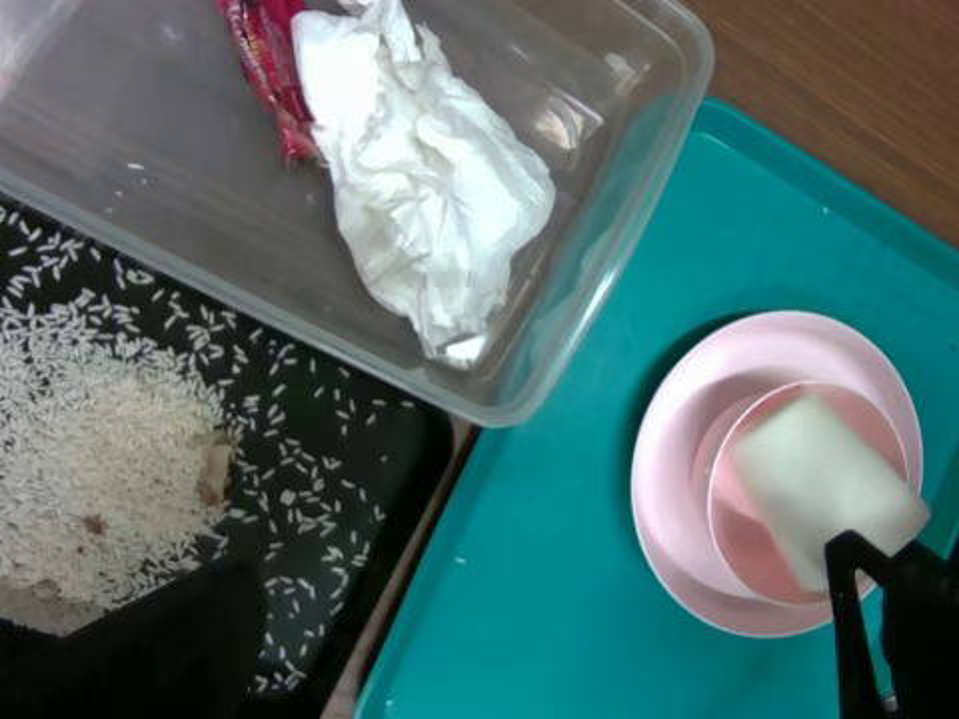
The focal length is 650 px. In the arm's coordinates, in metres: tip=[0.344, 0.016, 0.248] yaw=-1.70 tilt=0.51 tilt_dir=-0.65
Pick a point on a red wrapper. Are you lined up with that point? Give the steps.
Red wrapper: at (276, 86)
Spot straight below the gripper: (446, 415)
Gap right in the picture ≈ -0.076 m
Gap up in the picture ≈ 0.146 m
Picture right, in the arm's axes = (cos(yaw), sin(yaw)) = (cos(-1.70), sin(-1.70)) = (-0.129, -0.992)
Picture up, in the arm's axes = (-sin(yaw), cos(yaw)) = (0.992, -0.129)
Move = gap right × picture right + gap up × picture up = -0.076 × (-0.129, -0.992) + 0.146 × (0.992, -0.129) = (0.155, 0.057) m
Goal = tip + move = (0.344, 0.016) + (0.155, 0.057) = (0.499, 0.073) m
Distance to move = √(0.155² + 0.057²) = 0.165 m
Lined up (within 0.02 m)? 0.165 ≥ 0.02, so no
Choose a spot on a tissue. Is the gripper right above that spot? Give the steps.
Tissue: at (444, 186)
Spot straight below the gripper: (446, 415)
Gap right in the picture ≈ -0.004 m
Gap up in the picture ≈ 0.109 m
Picture right, in the arm's axes = (cos(yaw), sin(yaw)) = (cos(-1.70), sin(-1.70)) = (-0.129, -0.992)
Picture up, in the arm's axes = (-sin(yaw), cos(yaw)) = (0.992, -0.129)
Move = gap right × picture right + gap up × picture up = -0.004 × (-0.129, -0.992) + 0.109 × (0.992, -0.129) = (0.109, -0.010) m
Goal = tip + move = (0.344, 0.016) + (0.109, -0.010) = (0.453, 0.006) m
Distance to move = √(0.109² + (-0.010)²) = 0.109 m
Lined up (within 0.02 m)? 0.109 ≥ 0.02, so no
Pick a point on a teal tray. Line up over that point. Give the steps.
Teal tray: at (542, 632)
Spot straight below the gripper: (446, 415)
Gap right in the picture ≈ 0.054 m
Gap up in the picture ≈ -0.122 m
Picture right, in the arm's axes = (cos(yaw), sin(yaw)) = (cos(-1.70), sin(-1.70)) = (-0.129, -0.992)
Picture up, in the arm's axes = (-sin(yaw), cos(yaw)) = (0.992, -0.129)
Move = gap right × picture right + gap up × picture up = 0.054 × (-0.129, -0.992) + (-0.122) × (0.992, -0.129) = (-0.128, -0.038) m
Goal = tip + move = (0.344, 0.016) + (-0.128, -0.038) = (0.216, -0.022) m
Distance to move = √((-0.128)² + (-0.038)²) = 0.134 m
Lined up to begin with (within 0.02 m)? 0.134 ≥ 0.02, so no
